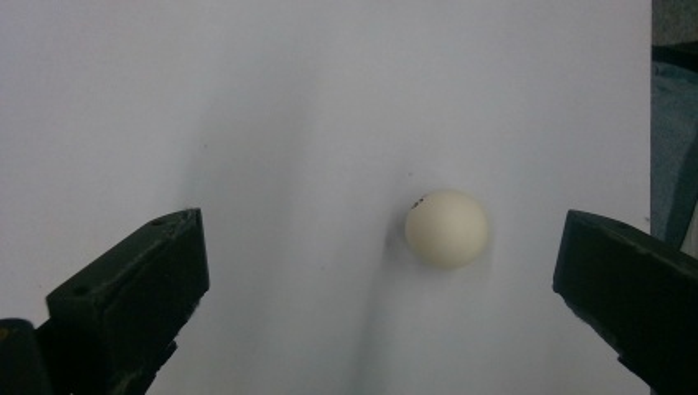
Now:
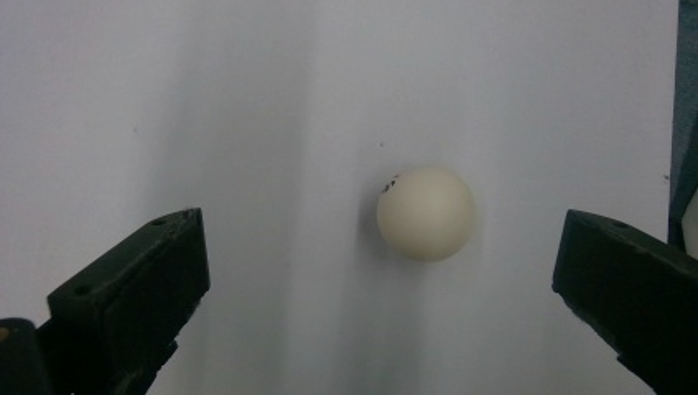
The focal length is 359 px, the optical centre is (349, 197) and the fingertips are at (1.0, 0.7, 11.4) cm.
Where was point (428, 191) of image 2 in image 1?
[449, 209]
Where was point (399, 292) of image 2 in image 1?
[417, 297]
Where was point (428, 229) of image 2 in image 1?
[447, 240]
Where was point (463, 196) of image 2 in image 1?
[478, 216]
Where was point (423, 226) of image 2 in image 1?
[445, 234]
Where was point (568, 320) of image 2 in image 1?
[570, 322]
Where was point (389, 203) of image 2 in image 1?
[416, 216]
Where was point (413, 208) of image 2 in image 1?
[435, 222]
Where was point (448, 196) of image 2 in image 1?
[466, 215]
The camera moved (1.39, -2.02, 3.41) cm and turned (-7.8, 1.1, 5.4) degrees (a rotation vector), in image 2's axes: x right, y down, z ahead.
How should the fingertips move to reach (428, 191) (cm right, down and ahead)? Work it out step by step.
Match in image 1: (449, 209)
Lens distortion: small
With the camera's turn undone = (449, 209) rotated by (7.8, -1.1, -5.4) degrees = (441, 151)
Parallax in y = 151 - 191 = -40 px
Pixels from centre = 151 - 197 = -46 px
Depth = (focal length * move down - pixels from centre * move ahead) / parallax = (359 * (-2.02) - (-46) * 3.41) / (-40) = (-725.18 - (-156.86)) / (-40) = -568.32 / (-40) = 14.2 cm
Right of the camera = (x - centre x) * depth / focal length = (428 - 349) * 14.2 / 359 = 3.1 cm
Down from the camera = (y - centre y) * depth / focal length = (191 - 197) * 14.2 / 359 = -0.2 cm
Offset = (right, down, depth) - fingertips = (3.1, -0.2, 14.2) - (1.0, 0.7, 11.4) = (2.1, -0.9, 2.8) cm
Between the fingers? no
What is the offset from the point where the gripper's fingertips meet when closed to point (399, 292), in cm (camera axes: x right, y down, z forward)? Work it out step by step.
Match in image 1: (417, 297)
Lens distortion: small
With the camera's turn undone = (417, 297) rotated by (7.8, -1.1, -5.4) degrees = (415, 240)
Parallax in y = 240 - 292 = -52 px
Pixels from centre = 240 - 197 = 43 px
Depth = (focal length * move down - pixels from centre * move ahead) / parallax = (359 * (-2.02) - 43 * 3.41) / (-52) = (-725.18 - 146.63) / (-52) = -871.81 / (-52) = 16.8 cm
Right of the camera = (x - centre x) * depth / focal length = (399 - 349) * 16.8 / 359 = 2.3 cm
Down from the camera = (y - centre y) * depth / focal length = (292 - 197) * 16.8 / 359 = 4.4 cm
Offset = (right, down, depth) - fingertips = (2.3, 4.4, 16.8) - (1.0, 0.7, 11.4) = (1.3, 3.7, 5.4) cm
Between the fingers? no
